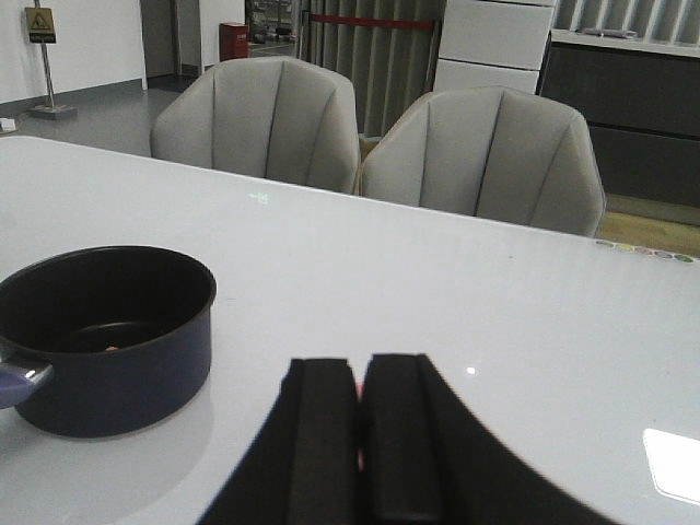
How much distance separates the camera from the point at (95, 301), in mm? 516 mm
How far do you reckon the point at (77, 479) is from the point at (645, 264), in mm? 737 mm
How far apart are the point at (95, 301) and the point at (523, 465) in real space, point to point, in mm? 512 mm
